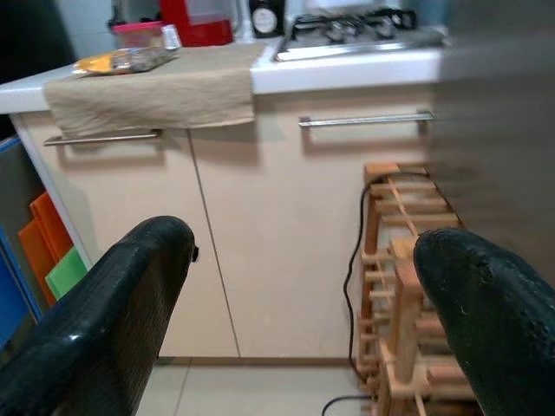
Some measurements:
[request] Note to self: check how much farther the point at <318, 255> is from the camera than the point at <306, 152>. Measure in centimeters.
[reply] 11.2cm
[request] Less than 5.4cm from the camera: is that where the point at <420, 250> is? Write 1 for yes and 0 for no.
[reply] 0
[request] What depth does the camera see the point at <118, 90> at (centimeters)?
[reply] 55.0cm
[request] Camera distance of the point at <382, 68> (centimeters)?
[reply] 51.0cm
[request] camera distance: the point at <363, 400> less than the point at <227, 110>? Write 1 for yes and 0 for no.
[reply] 0
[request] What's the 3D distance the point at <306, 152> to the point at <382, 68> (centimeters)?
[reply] 17.3cm
